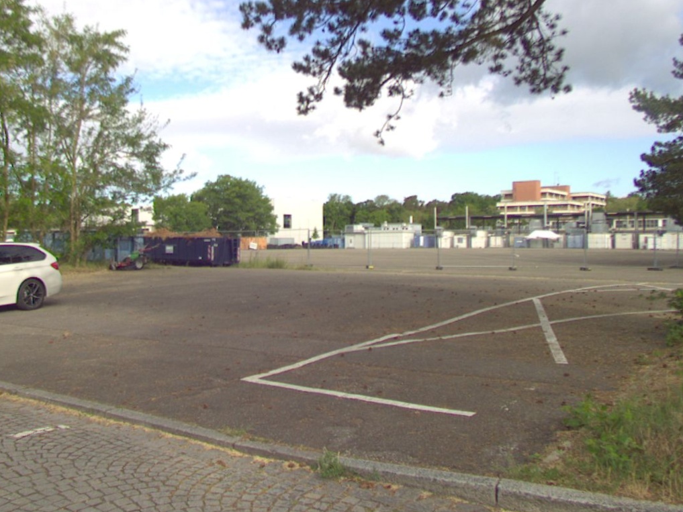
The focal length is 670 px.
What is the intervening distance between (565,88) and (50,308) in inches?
480

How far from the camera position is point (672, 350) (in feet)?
28.3

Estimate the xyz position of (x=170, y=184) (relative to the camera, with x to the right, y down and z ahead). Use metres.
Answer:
(-7.17, -2.92, 27.27)

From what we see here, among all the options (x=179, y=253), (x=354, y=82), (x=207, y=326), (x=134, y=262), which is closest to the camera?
(x=207, y=326)

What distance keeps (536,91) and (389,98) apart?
161 inches

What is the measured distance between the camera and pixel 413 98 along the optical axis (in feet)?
43.0

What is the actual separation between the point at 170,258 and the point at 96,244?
10.4 metres

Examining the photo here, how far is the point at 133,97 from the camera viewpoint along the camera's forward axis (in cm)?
2793

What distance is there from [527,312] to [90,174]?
59.4ft

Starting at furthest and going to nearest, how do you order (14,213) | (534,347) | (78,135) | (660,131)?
(660,131)
(78,135)
(14,213)
(534,347)

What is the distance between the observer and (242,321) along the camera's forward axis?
453 inches

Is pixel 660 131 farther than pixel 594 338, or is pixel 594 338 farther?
pixel 660 131

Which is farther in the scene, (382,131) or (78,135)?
(78,135)

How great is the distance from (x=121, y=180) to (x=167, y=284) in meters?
6.00

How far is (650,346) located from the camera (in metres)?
8.90

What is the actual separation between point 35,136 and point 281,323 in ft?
58.1

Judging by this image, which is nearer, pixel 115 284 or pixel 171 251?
pixel 115 284

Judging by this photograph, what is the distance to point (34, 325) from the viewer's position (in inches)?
437

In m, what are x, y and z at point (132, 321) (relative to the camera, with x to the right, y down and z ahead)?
(-3.73, 1.14, 11.60)

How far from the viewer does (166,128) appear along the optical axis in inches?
1120

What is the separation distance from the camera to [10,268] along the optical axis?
1272 centimetres

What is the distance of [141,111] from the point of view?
2660 cm

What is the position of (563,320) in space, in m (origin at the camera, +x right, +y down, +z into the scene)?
(3.45, 0.98, 11.40)
